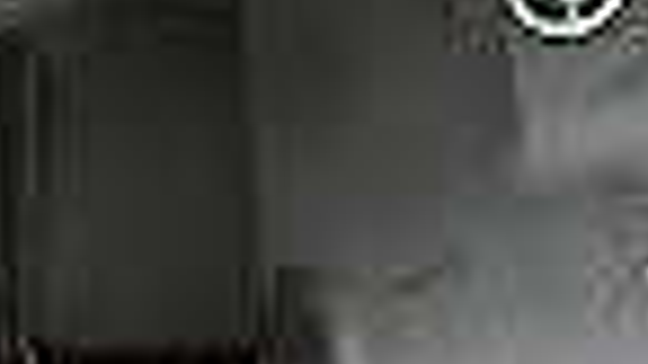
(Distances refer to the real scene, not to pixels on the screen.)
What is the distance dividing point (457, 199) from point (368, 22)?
4.26 inches

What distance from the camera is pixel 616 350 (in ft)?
1.314

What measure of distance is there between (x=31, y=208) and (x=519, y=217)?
314 mm

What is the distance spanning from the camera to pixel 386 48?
1.428 ft

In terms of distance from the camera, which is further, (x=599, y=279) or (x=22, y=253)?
(x=22, y=253)

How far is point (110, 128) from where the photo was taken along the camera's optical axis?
0.514 metres

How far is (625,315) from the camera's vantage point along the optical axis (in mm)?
400

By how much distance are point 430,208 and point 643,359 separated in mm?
115

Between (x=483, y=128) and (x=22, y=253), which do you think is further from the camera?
(x=22, y=253)

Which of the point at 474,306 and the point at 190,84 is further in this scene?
the point at 190,84

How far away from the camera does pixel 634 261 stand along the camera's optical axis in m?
0.401

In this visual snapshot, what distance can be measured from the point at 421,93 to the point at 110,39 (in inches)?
9.08

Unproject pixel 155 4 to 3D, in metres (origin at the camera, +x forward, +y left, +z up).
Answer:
(0.526, 0.118, 0.124)

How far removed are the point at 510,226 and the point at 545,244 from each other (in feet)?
0.059

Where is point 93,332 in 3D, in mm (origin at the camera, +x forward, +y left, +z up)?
(491, 149, -98)

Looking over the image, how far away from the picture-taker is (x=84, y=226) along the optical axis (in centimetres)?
50.6

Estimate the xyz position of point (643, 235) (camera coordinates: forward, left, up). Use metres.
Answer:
(0.400, -0.146, -0.024)

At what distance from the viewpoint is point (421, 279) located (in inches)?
16.58

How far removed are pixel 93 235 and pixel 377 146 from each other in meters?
0.202

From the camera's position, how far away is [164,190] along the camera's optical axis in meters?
0.496

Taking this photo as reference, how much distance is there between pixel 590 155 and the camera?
408 mm
